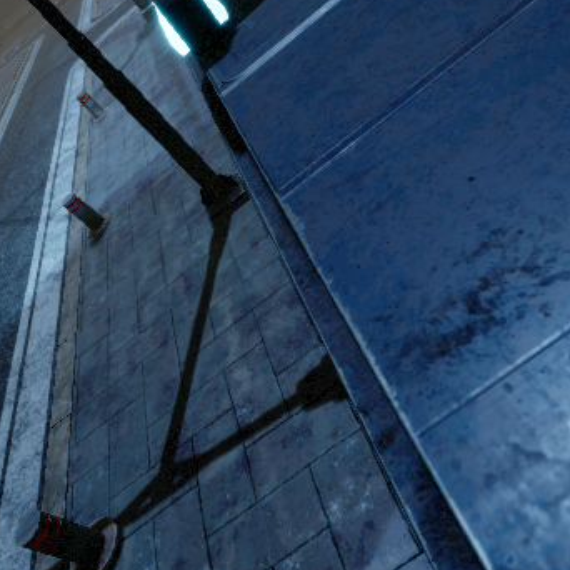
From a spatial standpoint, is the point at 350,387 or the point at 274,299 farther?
the point at 274,299

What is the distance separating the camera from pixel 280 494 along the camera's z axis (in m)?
3.35

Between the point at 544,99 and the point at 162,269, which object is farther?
the point at 162,269

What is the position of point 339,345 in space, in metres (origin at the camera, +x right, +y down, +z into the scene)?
(0.16, 0.17, 1.50)

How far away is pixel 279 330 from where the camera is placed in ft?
14.1

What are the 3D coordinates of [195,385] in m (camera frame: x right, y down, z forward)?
(-0.72, 0.85, 4.51)

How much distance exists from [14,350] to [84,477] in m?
3.12

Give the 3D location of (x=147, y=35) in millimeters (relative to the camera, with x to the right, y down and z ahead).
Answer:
(-3516, -6518, 14534)

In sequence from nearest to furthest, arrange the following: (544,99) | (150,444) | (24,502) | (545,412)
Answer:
(545,412) → (544,99) → (150,444) → (24,502)

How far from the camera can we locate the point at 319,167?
4.68 ft

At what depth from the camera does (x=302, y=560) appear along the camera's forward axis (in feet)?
9.81

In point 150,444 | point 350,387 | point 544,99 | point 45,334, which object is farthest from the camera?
point 45,334

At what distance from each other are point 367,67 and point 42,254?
821 cm

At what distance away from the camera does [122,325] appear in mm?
5868

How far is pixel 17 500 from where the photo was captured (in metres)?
5.04

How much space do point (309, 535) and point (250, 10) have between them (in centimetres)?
286

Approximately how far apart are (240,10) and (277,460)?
8.80 feet

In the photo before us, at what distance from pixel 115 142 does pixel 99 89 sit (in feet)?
15.1

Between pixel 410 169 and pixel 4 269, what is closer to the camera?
pixel 410 169

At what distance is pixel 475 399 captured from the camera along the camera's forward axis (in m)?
0.77

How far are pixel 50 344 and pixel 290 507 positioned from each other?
4.50 m

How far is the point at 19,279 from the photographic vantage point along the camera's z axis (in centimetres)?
869

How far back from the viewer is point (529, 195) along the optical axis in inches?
36.9
